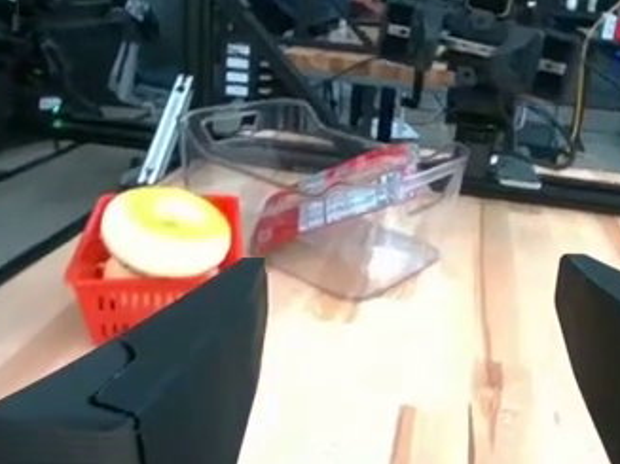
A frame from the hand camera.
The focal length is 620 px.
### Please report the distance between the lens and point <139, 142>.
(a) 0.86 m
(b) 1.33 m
(a)

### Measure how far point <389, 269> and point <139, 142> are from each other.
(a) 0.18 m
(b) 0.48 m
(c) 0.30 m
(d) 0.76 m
(b)

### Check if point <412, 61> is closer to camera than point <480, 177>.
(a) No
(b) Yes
(b)

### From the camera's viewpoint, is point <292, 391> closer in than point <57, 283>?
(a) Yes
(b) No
(a)

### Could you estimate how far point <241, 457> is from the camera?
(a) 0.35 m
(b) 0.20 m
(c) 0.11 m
(a)

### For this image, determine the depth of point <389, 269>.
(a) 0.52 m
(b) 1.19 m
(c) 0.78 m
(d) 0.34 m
(a)

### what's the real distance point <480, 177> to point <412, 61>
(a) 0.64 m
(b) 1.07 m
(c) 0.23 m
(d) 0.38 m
(c)

